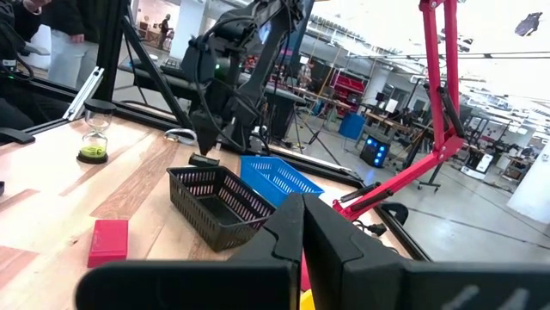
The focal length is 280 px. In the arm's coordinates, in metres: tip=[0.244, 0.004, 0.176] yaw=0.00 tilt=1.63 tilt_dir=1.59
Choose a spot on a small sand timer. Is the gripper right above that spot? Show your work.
Small sand timer: pixel (100, 108)
Going straight down, the gripper lands: below the image
Offset right in the image ≈ -0.271 m
Offset up in the image ≈ 0.343 m
Image right, in the arm's axes = (cos(yaw), sin(yaw)) = (cos(0.00), sin(0.00)) = (1.000, 0.000)
Image up, in the arm's axes = (-sin(yaw), cos(yaw)) = (0.000, 1.000)
Move = offset right × image right + offset up × image up = -0.271 × (1.000, 0.000) + 0.343 × (0.000, 1.000) = (-0.271, 0.343) m
Target = tip + move = (0.244, 0.004) + (-0.271, 0.343) = (-0.027, 0.347) m
Length of the move = √((-0.271)² + 0.343²) = 0.437 m
Lined up (within 0.02 m)? 0.437 ≥ 0.02, so no
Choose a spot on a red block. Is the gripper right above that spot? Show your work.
Red block: pixel (109, 237)
Going straight down, the gripper lands: below the image
Offset right in the image ≈ -0.142 m
Offset up in the image ≈ 0.169 m
Image right, in the arm's axes = (cos(yaw), sin(yaw)) = (cos(0.00), sin(0.00)) = (1.000, 0.000)
Image up, in the arm's axes = (-sin(yaw), cos(yaw)) = (0.000, 1.000)
Move = offset right × image right + offset up × image up = -0.142 × (1.000, 0.000) + 0.169 × (0.000, 1.000) = (-0.142, 0.169) m
Target = tip + move = (0.244, 0.004) + (-0.142, 0.169) = (0.102, 0.173) m
Length of the move = √((-0.142)² + 0.169²) = 0.221 m
Lined up (within 0.02 m)? 0.221 ≥ 0.02, so no
